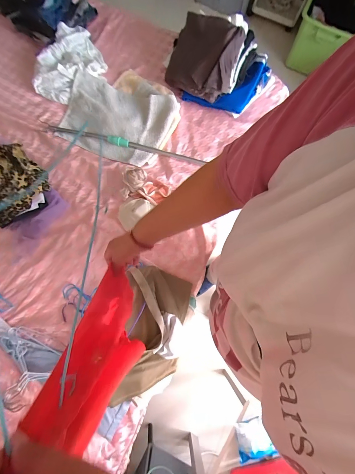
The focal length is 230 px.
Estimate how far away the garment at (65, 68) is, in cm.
100.9
